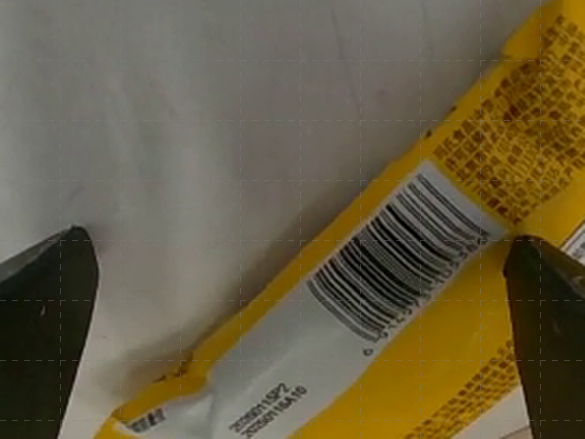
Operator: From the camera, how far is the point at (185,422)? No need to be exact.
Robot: 171 millimetres
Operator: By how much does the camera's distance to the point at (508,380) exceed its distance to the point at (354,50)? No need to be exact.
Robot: 33 millimetres
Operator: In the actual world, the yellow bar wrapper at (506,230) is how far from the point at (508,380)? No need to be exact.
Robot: 37 millimetres
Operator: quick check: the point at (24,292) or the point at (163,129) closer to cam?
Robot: the point at (24,292)
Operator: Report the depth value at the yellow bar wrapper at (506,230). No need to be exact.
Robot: 147 millimetres
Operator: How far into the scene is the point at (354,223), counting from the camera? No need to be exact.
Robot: 149 millimetres
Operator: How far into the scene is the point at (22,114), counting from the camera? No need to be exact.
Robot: 137 millimetres
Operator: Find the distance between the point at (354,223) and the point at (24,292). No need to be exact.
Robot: 58 millimetres
